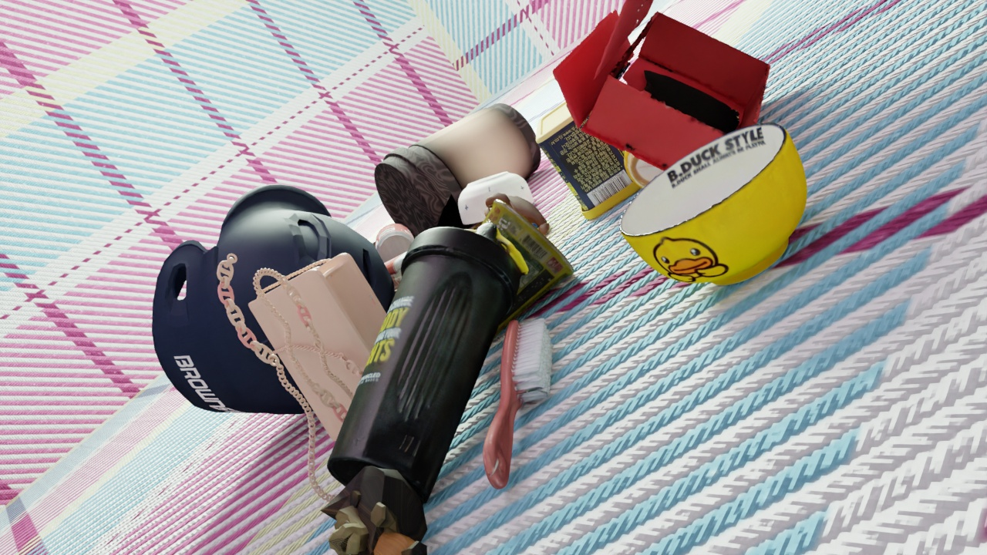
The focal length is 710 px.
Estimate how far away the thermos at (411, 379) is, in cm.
52.5
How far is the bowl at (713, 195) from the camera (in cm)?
45.8
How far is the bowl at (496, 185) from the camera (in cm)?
99.1
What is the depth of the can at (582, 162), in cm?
79.1
